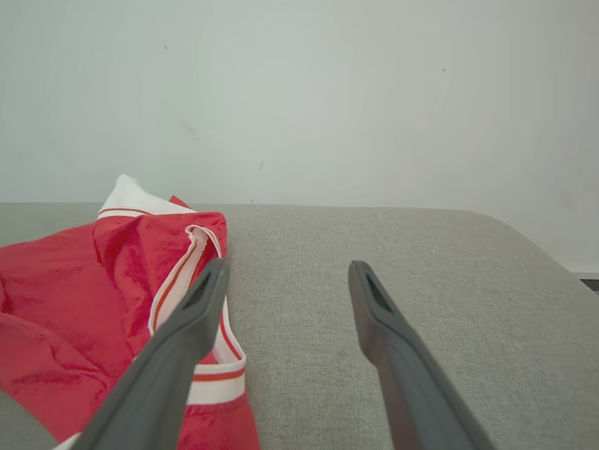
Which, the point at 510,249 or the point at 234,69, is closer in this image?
the point at 510,249

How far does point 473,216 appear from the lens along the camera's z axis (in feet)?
1.590

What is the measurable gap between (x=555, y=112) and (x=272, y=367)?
0.787 metres

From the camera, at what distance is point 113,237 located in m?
0.256

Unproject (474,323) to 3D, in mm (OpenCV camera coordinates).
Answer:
(146, 83, 261)

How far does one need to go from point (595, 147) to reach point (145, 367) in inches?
37.61

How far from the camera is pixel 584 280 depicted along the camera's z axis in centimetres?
87.8

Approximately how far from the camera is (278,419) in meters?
0.188

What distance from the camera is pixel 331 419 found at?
19.0 cm

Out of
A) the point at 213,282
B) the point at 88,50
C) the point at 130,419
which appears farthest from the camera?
the point at 88,50

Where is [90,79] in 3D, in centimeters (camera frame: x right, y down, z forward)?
(-45.0, -31.4, 63.5)

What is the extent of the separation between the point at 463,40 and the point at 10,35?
0.922 metres

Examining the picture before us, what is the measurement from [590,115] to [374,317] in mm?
869

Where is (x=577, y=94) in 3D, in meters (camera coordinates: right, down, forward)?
(0.577, -0.271, 0.631)

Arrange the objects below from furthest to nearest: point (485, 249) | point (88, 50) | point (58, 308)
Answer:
point (88, 50) > point (485, 249) > point (58, 308)

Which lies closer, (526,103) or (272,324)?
(272,324)

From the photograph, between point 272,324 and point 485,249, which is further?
point 485,249

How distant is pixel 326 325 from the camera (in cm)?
24.9

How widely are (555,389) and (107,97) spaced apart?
0.843m

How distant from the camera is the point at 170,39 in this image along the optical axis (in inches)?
23.57

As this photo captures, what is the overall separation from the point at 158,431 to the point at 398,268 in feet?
0.966

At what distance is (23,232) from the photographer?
387 mm

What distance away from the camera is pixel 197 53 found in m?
0.610
